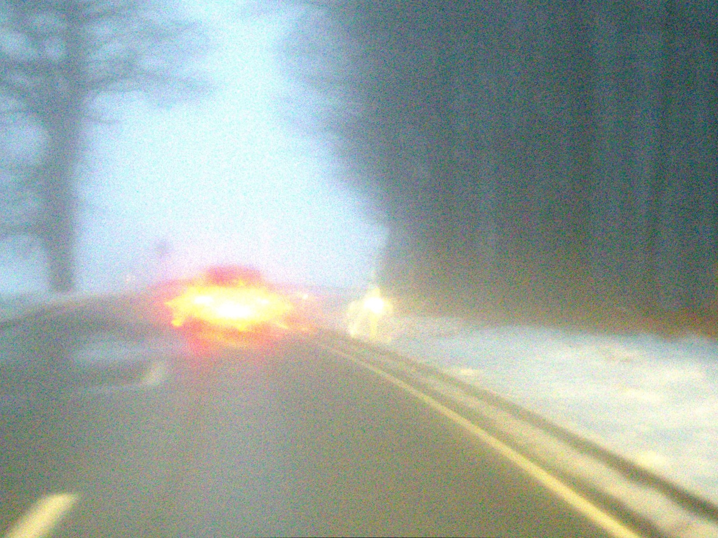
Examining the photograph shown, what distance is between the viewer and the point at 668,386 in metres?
16.5

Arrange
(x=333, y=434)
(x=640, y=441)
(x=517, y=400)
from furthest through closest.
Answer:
1. (x=517, y=400)
2. (x=333, y=434)
3. (x=640, y=441)

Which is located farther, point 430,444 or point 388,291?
point 388,291

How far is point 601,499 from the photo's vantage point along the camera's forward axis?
9859 mm

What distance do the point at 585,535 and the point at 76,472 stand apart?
12.2 ft

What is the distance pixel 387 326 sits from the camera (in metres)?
27.9

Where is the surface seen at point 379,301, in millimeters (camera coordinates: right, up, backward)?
(370, -596, -28018)

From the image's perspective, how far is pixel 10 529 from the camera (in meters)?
8.48

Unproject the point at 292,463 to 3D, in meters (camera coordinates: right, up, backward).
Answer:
(-0.50, -1.45, -11.52)

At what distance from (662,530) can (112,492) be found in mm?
3476

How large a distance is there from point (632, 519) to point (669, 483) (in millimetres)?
1413

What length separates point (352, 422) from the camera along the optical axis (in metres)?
14.4

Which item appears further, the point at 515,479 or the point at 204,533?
the point at 515,479

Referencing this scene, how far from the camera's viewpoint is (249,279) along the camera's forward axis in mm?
29917

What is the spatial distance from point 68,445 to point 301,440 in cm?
192

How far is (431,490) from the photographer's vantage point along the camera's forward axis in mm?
10110

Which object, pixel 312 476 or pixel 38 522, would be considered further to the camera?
pixel 312 476

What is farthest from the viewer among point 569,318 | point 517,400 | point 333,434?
point 569,318

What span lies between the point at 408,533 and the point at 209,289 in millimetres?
21558

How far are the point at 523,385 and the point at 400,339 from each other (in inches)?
360

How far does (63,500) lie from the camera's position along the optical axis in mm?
9352

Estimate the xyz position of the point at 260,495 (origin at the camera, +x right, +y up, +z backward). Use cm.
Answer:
(-62, -143, -979)

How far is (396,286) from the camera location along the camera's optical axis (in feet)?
91.8
